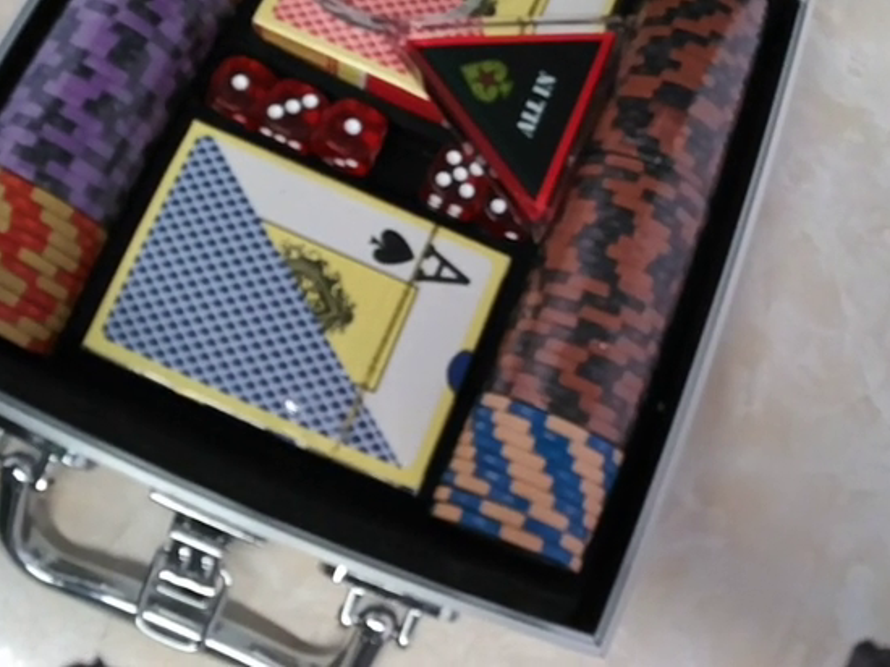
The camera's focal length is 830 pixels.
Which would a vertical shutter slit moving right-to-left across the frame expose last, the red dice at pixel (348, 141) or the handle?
the handle

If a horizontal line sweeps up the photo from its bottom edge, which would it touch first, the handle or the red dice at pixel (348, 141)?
the handle

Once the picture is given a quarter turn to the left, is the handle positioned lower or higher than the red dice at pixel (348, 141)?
lower

